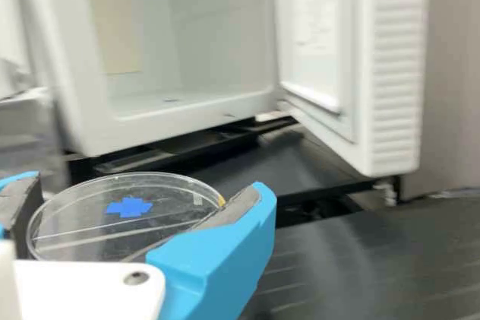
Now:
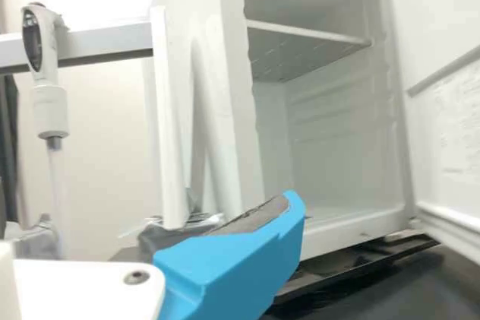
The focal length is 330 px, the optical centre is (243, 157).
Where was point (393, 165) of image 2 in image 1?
[264, 45]
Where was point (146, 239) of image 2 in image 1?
out of view
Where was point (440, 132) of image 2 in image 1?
[296, 2]
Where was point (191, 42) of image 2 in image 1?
out of view
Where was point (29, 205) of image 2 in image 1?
out of view
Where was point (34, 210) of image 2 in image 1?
out of view
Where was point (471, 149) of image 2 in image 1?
[313, 17]
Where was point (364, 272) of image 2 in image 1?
[219, 148]
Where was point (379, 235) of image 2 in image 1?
[246, 116]
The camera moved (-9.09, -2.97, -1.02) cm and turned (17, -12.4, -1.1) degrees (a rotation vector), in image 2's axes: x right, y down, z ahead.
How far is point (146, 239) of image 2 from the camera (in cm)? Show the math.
In image 1: out of view, so can't triangulate
Depth ≈ 34.4 cm
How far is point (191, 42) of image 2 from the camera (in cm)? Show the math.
In image 1: out of view, so can't triangulate
Depth ≈ 44.9 cm
